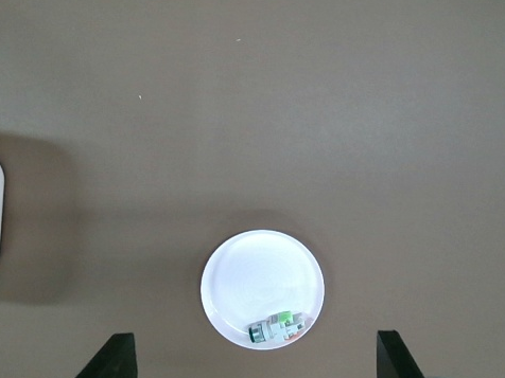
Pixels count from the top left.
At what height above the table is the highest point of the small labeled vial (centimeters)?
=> 3.5cm
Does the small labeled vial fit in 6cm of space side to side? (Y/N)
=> Y
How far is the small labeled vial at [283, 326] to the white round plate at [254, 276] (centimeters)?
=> 8.5cm
